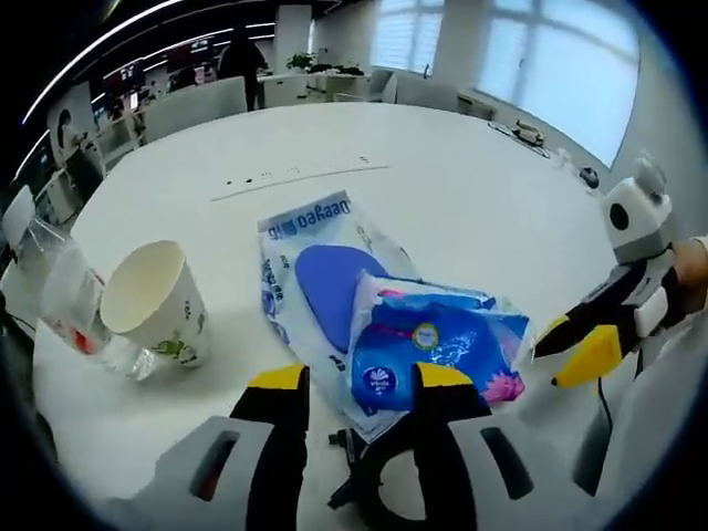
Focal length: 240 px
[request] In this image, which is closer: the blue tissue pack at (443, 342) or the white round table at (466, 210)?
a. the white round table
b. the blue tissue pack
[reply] b.
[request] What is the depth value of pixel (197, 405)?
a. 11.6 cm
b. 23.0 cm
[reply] a.
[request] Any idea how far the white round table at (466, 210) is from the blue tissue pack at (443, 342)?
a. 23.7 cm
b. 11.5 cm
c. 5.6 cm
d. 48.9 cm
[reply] a.
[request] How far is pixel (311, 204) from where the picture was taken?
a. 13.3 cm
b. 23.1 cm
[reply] b.
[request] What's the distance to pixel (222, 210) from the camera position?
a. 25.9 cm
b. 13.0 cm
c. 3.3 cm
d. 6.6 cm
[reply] a.
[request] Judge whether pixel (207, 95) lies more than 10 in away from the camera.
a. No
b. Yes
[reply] b.
